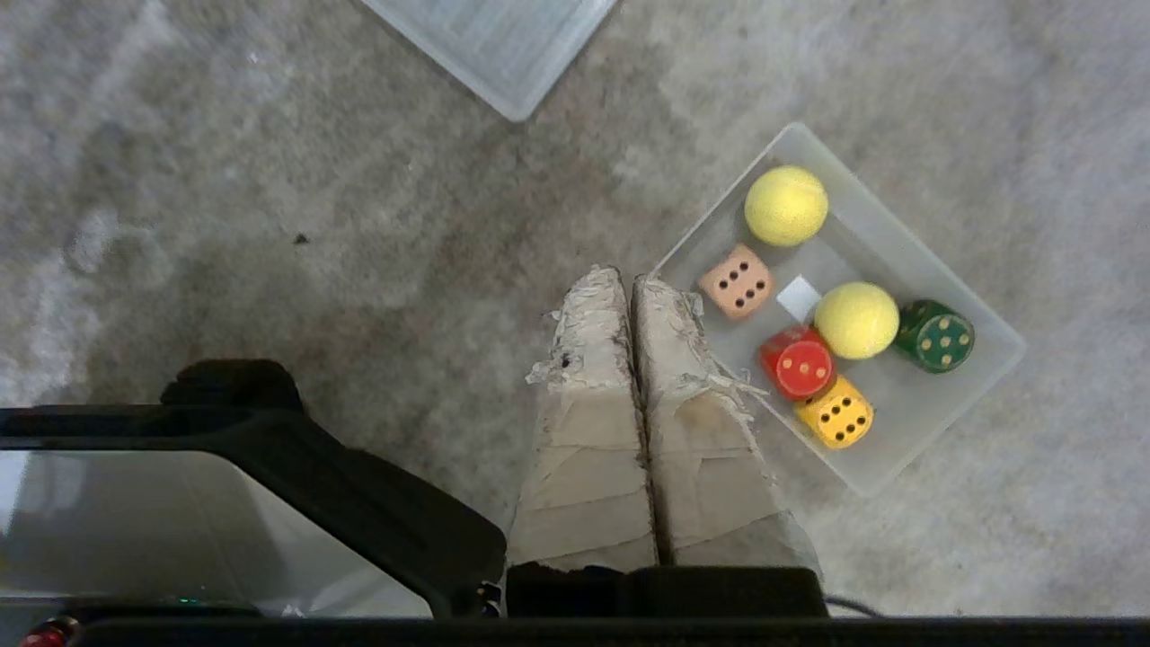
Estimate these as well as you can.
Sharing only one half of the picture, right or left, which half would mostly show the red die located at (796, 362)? right
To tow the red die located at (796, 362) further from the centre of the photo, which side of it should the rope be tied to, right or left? right
